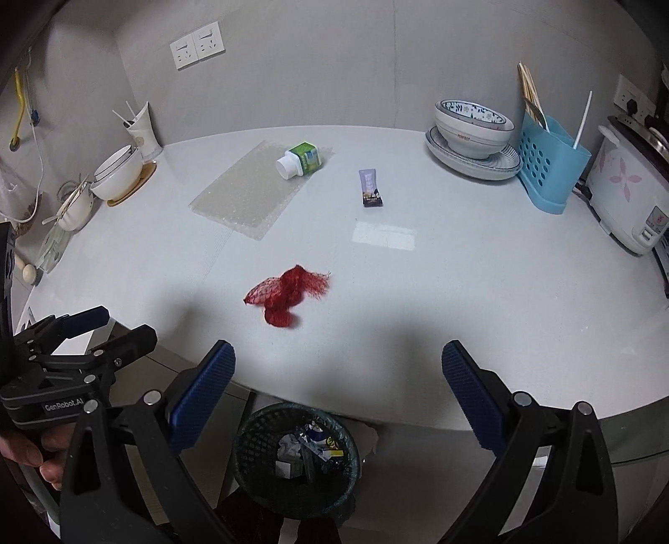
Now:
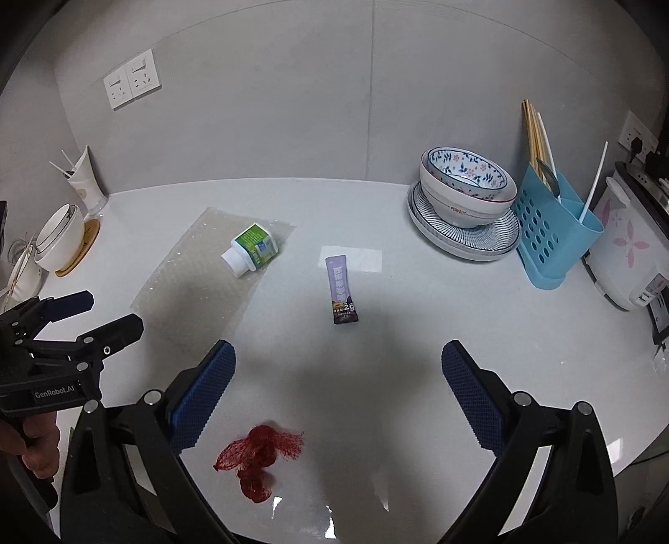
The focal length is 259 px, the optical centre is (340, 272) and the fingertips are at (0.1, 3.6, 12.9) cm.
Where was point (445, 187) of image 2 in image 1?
[454, 120]
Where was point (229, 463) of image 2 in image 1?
[258, 299]
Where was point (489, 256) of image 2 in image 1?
[492, 172]
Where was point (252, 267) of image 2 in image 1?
[300, 171]
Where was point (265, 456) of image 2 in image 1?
[292, 293]
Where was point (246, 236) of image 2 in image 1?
[297, 148]
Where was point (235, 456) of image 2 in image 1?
[265, 293]
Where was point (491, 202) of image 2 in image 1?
[491, 130]
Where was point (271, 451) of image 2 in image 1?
[298, 292]
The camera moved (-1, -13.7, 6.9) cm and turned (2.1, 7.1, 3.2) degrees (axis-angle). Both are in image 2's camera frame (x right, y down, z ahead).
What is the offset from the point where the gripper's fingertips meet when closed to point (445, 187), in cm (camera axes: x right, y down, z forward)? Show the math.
Match in image 1: (454, 120)
Lens distortion: too large to triangulate
Depth ≈ 29.3 cm
Right of the camera ≈ 13.2 cm
Down from the camera ≈ -10.6 cm
Offset = (right, down, depth) - fingertips = (13.2, -10.6, 29.3) - (0.1, 3.6, 12.9) = (13.1, -14.2, 16.4) cm
Between the fingers? no
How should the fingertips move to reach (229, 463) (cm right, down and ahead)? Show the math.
Match in image 1: (258, 299)
Lens distortion: too large to triangulate
Depth ≈ 17.8 cm
Right of the camera ≈ -10.6 cm
Down from the camera ≈ 18.1 cm
Offset = (right, down, depth) - fingertips = (-10.6, 18.1, 17.8) - (0.1, 3.6, 12.9) = (-10.7, 14.5, 4.9) cm
Between the fingers? no
